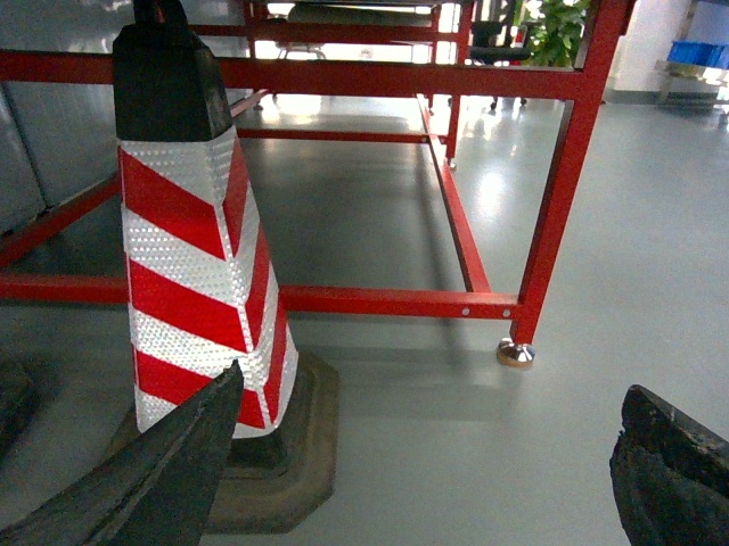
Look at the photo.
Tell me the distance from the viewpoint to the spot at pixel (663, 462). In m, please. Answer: 0.08 m
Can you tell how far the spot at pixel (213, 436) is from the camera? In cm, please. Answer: 9 cm
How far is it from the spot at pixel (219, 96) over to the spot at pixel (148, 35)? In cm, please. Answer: 9 cm
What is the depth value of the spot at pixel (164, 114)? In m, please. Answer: 0.47 m
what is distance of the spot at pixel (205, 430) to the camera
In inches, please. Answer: 3 in
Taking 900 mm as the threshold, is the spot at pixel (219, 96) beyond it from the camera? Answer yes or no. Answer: no
